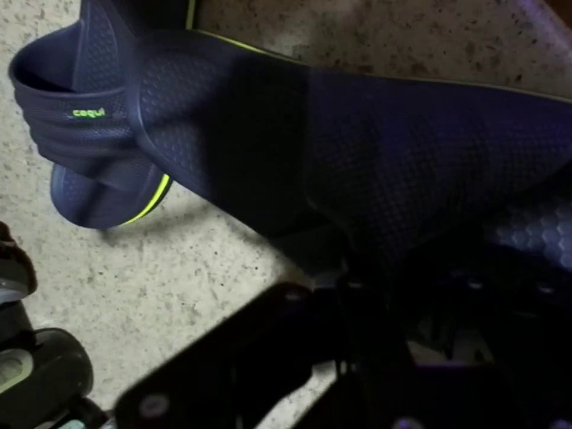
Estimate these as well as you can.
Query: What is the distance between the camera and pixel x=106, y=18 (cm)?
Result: 31.1 cm
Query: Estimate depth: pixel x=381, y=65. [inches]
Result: 10.1 in
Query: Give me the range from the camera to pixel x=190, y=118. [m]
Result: 0.179 m
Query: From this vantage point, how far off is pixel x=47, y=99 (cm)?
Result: 28.4 cm
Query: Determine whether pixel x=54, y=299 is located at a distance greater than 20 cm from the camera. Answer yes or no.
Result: yes
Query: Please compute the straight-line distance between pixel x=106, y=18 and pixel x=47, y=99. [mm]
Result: 74 mm
